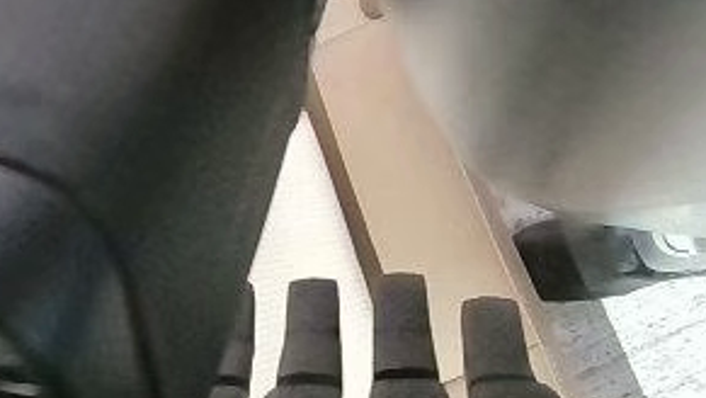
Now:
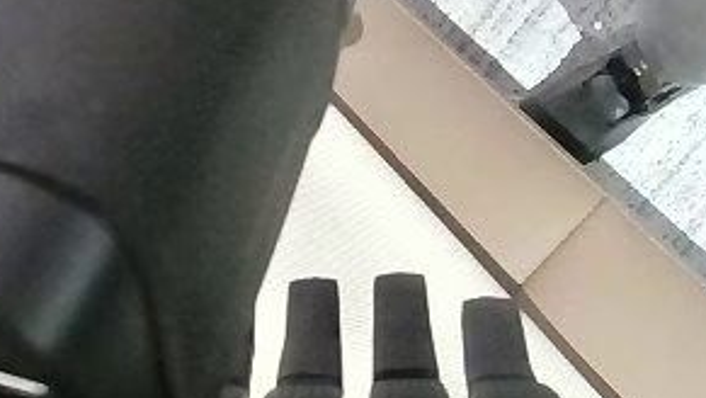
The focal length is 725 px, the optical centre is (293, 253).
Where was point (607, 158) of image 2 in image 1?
[605, 303]
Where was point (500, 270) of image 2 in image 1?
hidden
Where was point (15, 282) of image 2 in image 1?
on the gripper
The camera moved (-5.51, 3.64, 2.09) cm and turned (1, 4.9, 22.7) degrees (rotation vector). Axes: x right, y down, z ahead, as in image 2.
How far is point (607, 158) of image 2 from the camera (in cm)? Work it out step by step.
Same point in image 1: (605, 303)
Lens distortion: small
Corrected for the turn = (605, 303) rotated by (-1, -4.9, -22.7) degrees = (533, 205)
Disparity in x = 533 - 607 = -74 px
Pixels from centre = 533 - 293 = 240 px
Depth = (focal length * move right - pixels from centre * move ahead) / disparity = (725 * (-5.51) - 240 * 2.09) / (-74) = (-3994.75 - 501.6) / (-74) = -4496.35 / (-74) = 60.8 cm
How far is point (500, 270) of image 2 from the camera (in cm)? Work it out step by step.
Same point in image 1: hidden, so can't triangulate
Depth by eye ~ 38.6 cm
